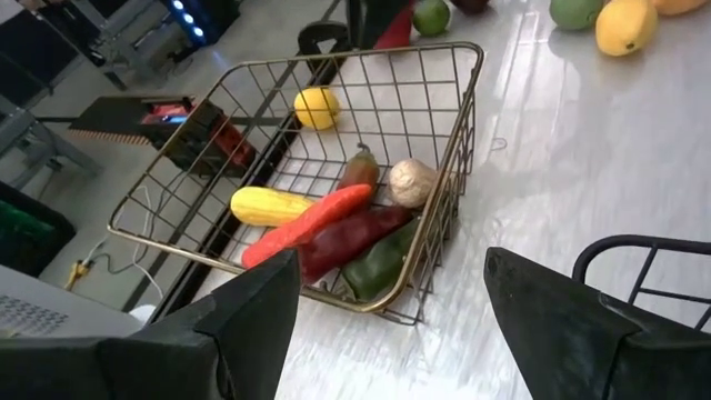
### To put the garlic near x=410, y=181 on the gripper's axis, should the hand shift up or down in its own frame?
down

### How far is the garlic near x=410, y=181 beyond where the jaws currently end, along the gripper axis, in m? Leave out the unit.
0.216

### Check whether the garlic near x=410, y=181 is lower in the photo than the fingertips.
no

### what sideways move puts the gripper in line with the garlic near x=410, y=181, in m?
right 0.036

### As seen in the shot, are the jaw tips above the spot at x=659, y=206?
no

